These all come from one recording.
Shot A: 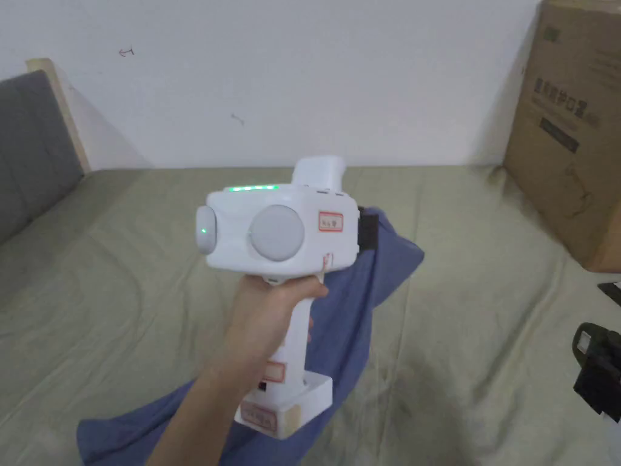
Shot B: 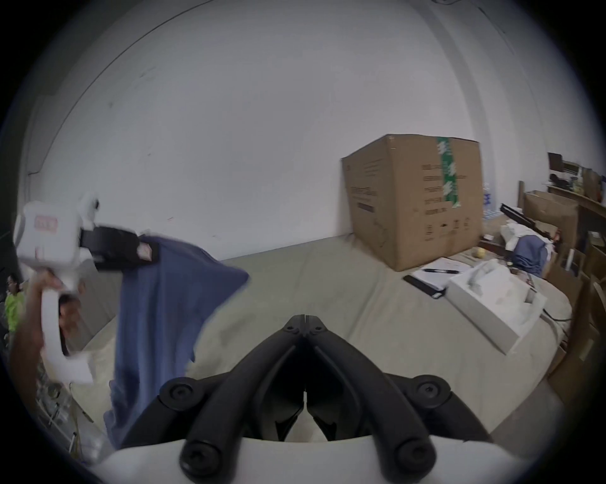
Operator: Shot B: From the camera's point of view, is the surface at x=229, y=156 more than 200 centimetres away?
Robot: no
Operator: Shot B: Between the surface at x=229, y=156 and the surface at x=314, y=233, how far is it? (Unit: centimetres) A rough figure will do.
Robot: 76 centimetres
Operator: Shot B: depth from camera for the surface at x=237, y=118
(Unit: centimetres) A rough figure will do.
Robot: 93 centimetres
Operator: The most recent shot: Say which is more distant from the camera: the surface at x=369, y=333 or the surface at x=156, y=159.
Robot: the surface at x=156, y=159
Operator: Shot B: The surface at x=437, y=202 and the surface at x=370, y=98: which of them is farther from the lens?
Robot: the surface at x=370, y=98
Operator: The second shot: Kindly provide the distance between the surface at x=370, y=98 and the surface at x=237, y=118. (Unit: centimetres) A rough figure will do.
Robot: 90 centimetres
